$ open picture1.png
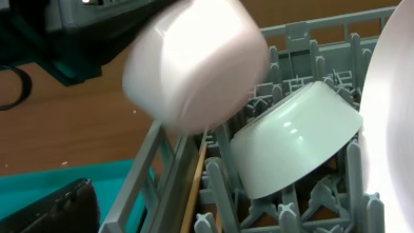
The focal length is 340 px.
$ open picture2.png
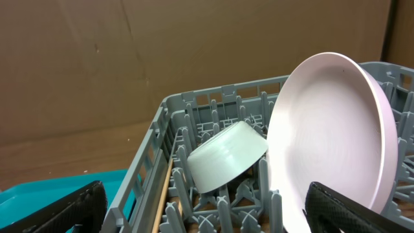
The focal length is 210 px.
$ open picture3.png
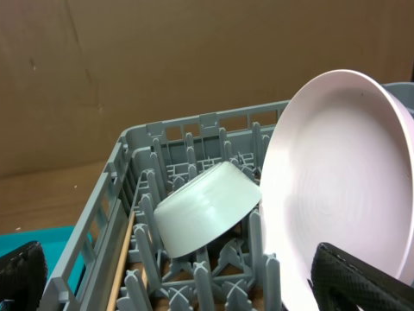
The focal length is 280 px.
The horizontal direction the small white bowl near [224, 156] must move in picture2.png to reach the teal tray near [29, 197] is left.
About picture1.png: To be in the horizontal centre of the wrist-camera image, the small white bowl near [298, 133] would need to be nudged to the left.
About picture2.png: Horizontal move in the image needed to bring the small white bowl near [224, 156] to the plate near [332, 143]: right.
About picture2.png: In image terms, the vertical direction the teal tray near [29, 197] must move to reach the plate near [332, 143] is up.
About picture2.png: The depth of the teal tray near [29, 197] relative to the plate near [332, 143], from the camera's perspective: farther.
